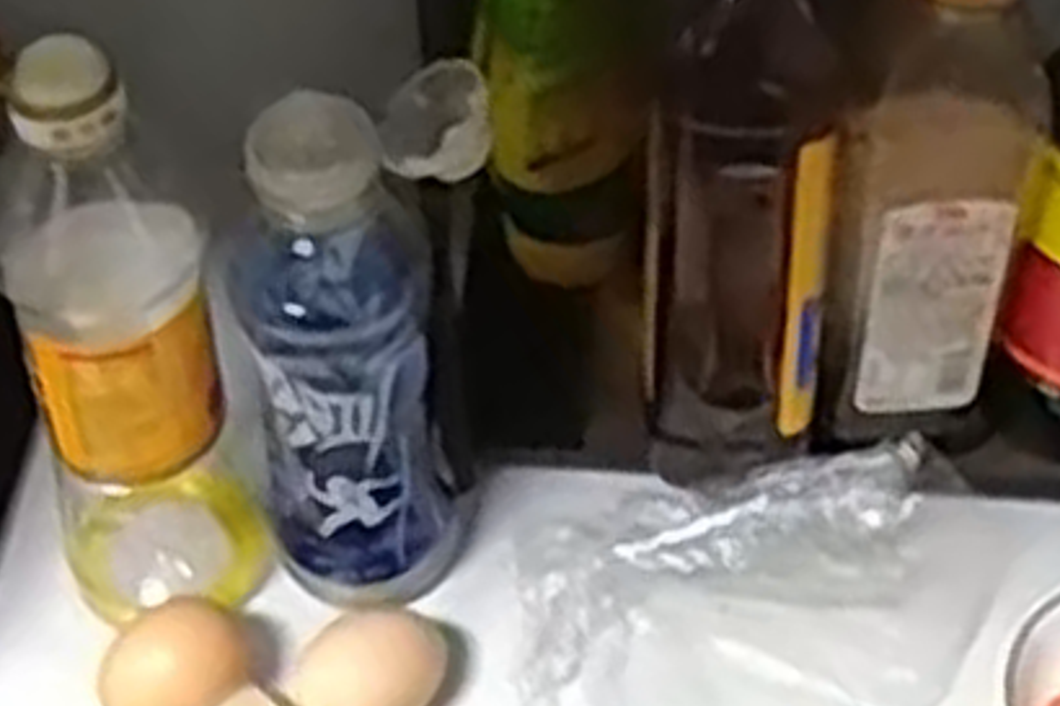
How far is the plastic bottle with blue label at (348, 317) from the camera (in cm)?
62.6
